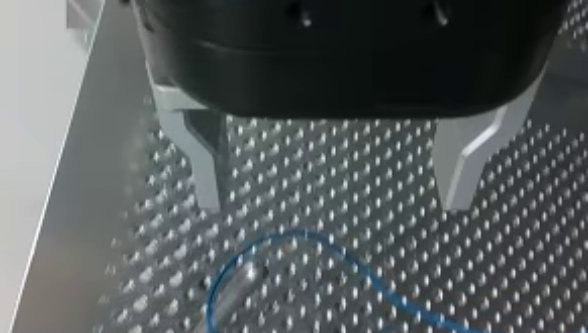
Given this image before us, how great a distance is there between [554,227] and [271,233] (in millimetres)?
263

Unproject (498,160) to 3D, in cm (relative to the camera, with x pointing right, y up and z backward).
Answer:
(18.6, 0.6, -56.1)

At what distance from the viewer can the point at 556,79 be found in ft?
2.09

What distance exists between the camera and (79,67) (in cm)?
47.7

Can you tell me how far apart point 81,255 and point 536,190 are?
39.1 centimetres

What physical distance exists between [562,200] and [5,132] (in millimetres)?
469

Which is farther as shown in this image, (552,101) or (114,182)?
(552,101)

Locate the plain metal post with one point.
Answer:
[221,301]

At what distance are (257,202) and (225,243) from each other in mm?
43

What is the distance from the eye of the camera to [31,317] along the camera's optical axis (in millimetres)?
379

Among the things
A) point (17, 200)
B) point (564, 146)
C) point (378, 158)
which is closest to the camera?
point (17, 200)

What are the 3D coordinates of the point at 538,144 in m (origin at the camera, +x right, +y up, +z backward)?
(0.232, 0.021, -0.585)

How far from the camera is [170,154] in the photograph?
0.46 meters

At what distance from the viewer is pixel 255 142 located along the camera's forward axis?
487 millimetres

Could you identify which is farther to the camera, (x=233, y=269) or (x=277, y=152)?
(x=277, y=152)

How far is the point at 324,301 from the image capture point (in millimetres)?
445

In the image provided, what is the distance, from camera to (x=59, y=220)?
1.350 feet

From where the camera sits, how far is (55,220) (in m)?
0.41
